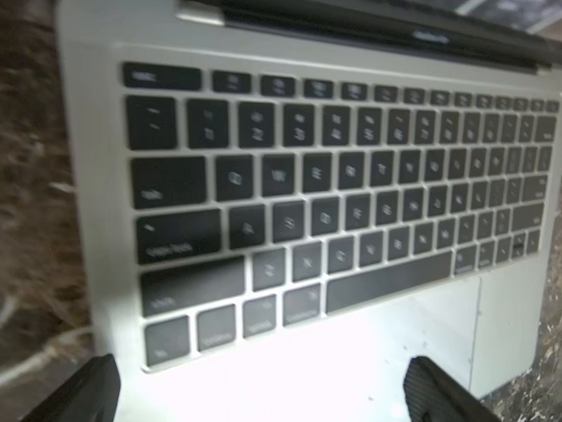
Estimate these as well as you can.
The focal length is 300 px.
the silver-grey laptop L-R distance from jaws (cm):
right 2.5
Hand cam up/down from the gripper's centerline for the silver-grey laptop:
up
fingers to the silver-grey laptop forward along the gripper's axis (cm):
6.2
